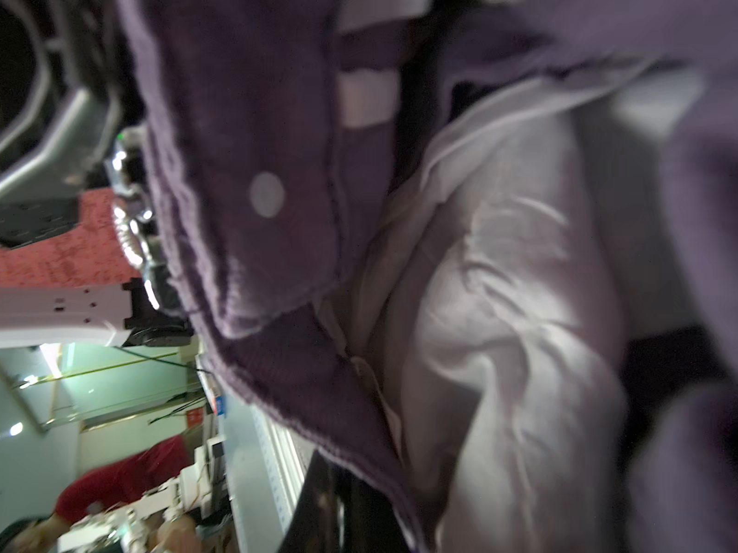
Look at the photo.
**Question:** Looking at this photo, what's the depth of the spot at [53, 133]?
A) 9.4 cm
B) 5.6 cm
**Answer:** B

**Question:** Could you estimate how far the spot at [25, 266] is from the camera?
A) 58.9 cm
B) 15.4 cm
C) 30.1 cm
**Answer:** A

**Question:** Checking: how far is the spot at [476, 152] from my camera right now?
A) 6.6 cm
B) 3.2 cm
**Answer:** A

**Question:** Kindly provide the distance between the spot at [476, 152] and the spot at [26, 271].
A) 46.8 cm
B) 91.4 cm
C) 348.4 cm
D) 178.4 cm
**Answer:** B

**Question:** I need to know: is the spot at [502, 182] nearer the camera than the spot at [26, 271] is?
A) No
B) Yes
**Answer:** B

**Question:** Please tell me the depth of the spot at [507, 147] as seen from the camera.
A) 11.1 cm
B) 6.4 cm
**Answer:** B

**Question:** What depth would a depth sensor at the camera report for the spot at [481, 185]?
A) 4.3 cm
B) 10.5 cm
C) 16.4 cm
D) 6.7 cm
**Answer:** D

